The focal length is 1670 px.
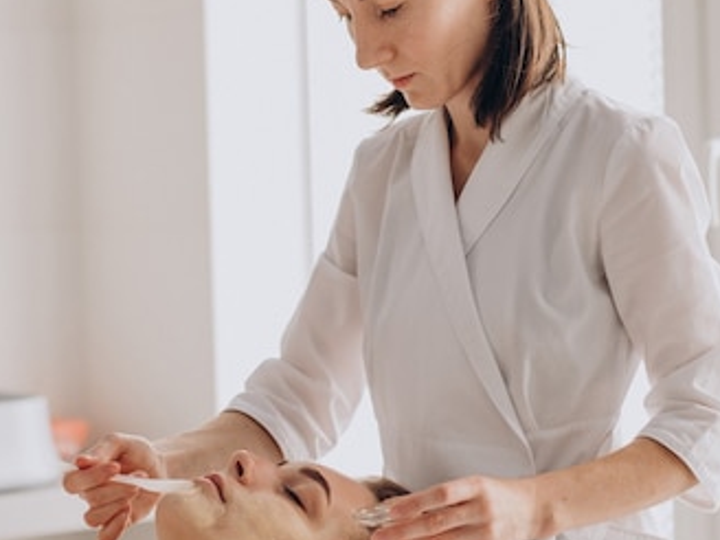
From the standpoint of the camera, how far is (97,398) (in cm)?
349

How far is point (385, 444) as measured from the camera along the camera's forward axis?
185cm

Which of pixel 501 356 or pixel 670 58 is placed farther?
pixel 670 58

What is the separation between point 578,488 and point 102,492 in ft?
1.73

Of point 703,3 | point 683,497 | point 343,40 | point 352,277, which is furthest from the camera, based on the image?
point 343,40

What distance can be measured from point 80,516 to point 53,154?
3.02ft

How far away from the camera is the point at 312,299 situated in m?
1.97

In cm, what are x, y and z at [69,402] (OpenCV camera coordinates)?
(-61, 28, 352)

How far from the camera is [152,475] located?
5.93ft

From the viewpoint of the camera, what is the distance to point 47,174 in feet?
11.4

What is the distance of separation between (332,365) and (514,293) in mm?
345

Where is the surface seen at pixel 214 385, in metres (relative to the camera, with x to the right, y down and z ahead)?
(-0.27, 0.21, 3.07)

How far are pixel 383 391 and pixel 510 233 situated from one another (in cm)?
24

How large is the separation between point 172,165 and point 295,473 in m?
1.45

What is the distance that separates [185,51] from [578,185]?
1566 mm

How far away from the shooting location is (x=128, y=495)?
1.77 metres

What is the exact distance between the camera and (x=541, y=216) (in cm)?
170

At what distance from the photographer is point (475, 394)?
1.72m

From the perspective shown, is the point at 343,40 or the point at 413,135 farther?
the point at 343,40

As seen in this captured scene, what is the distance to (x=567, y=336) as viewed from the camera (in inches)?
65.8

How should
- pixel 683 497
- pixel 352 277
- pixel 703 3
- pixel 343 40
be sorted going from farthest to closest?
1. pixel 343 40
2. pixel 703 3
3. pixel 352 277
4. pixel 683 497

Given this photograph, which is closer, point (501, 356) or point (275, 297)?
point (501, 356)

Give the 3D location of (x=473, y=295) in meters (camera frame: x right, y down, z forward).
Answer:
(0.12, 0.03, 1.72)
